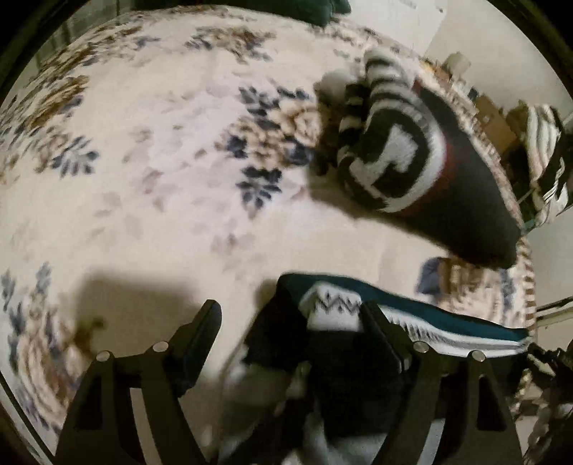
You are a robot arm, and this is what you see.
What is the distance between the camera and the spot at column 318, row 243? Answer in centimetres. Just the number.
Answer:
16.5
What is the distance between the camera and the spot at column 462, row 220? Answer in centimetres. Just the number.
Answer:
15.7
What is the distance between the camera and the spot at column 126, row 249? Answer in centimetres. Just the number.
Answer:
12.7
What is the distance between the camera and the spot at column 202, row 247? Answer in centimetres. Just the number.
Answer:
14.3
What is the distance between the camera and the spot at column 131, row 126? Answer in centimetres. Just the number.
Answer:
15.9
